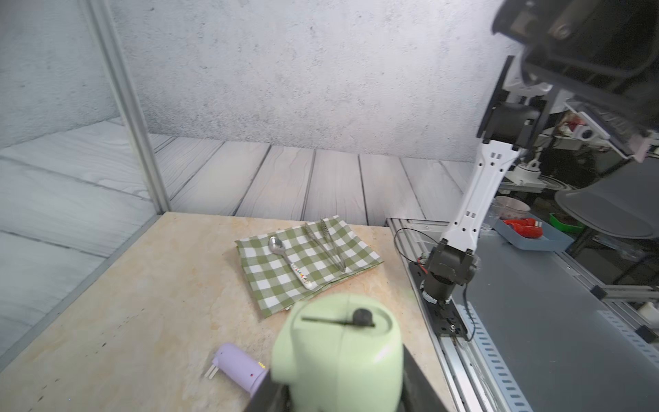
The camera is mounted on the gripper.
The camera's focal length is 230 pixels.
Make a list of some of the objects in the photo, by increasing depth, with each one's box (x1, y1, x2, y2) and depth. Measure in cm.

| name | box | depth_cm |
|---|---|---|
| purple handheld device | [205, 343, 267, 397] | 34.0 |
| green checkered cloth | [236, 216, 383, 317] | 49.0 |
| metal spoon | [268, 236, 313, 290] | 57.1 |
| red object | [507, 222, 543, 239] | 74.7 |
| blue plastic tray | [494, 215, 574, 252] | 75.2 |
| clear plastic container | [495, 196, 530, 219] | 80.4 |

